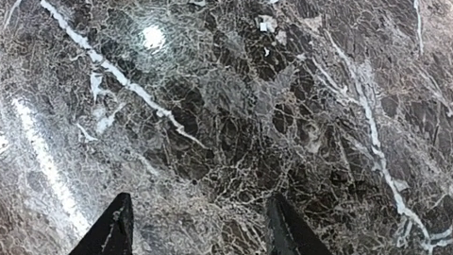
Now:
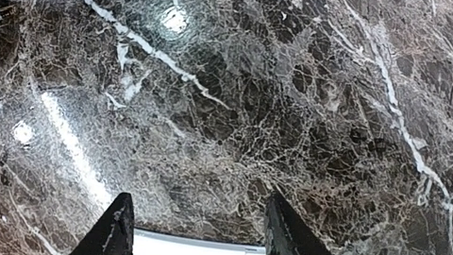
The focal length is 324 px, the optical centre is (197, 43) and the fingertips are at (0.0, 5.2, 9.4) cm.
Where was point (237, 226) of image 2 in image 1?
out of view
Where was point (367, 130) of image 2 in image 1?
[348, 173]
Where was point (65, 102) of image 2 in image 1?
[35, 130]
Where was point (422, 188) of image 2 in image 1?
[402, 230]
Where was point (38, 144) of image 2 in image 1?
[6, 171]
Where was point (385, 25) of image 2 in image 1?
[371, 64]
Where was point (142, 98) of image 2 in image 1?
[114, 132]
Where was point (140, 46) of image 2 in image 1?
[114, 77]
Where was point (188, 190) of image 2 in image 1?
[160, 230]
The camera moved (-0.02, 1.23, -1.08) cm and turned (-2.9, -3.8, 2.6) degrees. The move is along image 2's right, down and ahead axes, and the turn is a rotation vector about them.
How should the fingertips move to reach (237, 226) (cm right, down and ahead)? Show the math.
In image 1: out of view, so can't triangulate
Estimated depth ≈ 18.8 cm
Right of the camera ≈ 2.6 cm
Down from the camera ≈ 12.0 cm
Offset = (right, down, depth) - fingertips = (2.6, 12.0, 18.8) - (0.0, 5.2, 9.4) = (2.6, 6.8, 9.4) cm
Between the fingers? no
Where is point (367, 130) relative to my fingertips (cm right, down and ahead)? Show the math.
In image 1: (348, 173)
Lens distortion: too large to triangulate
Estimated depth ≈ 19.8 cm
Right of the camera ≈ 11.8 cm
Down from the camera ≈ 6.1 cm
Offset = (right, down, depth) - fingertips = (11.8, 6.1, 19.8) - (0.0, 5.2, 9.4) = (11.8, 0.9, 10.4) cm
Between the fingers? no
